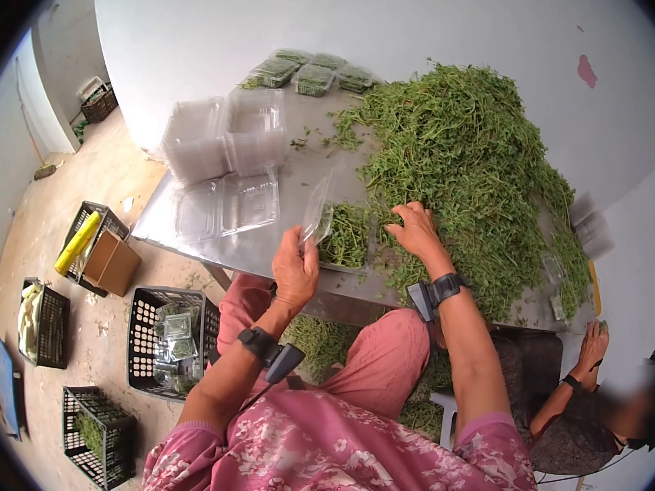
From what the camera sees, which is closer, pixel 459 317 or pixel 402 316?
pixel 459 317

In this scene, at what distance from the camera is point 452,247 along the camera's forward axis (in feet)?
1.656

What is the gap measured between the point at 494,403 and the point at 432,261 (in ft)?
0.797

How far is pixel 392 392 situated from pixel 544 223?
2.496 feet

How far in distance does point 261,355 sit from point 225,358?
0.176ft

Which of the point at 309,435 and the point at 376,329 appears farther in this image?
the point at 376,329

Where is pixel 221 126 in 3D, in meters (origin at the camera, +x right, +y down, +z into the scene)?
(-0.191, -0.212, 0.383)

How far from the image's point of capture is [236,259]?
42.7 cm

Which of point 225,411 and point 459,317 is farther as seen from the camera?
point 459,317

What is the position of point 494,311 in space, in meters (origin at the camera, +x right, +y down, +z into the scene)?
(0.355, 0.141, 0.439)

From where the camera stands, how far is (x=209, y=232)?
42.5cm

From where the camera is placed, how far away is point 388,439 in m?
0.229

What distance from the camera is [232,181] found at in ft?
1.591

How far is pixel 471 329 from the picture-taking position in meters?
0.319

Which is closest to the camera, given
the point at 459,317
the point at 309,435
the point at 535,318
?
the point at 309,435

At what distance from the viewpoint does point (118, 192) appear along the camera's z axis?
1.333 m

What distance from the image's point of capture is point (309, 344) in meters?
1.104

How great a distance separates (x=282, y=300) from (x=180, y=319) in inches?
32.52

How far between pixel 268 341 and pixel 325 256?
0.539ft

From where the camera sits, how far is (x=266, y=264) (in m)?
0.440

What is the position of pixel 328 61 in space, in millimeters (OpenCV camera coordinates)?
(-8, -623, 688)

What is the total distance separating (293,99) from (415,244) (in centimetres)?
56.0

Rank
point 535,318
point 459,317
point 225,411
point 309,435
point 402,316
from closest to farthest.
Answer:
point 309,435, point 225,411, point 459,317, point 402,316, point 535,318
